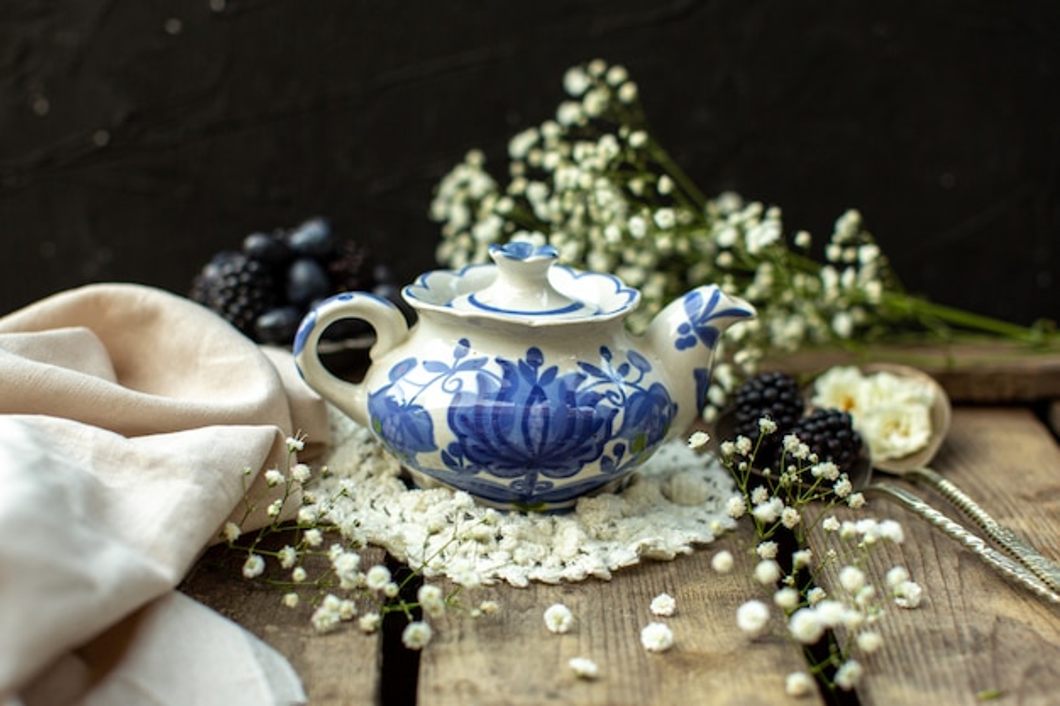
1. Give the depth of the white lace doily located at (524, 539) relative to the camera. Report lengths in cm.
Approx. 55.4 centimetres.
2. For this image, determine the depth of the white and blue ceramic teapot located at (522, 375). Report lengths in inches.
Approx. 21.5 inches.
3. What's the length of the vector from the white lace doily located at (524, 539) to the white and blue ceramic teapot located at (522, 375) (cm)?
Approx. 5.5 centimetres.
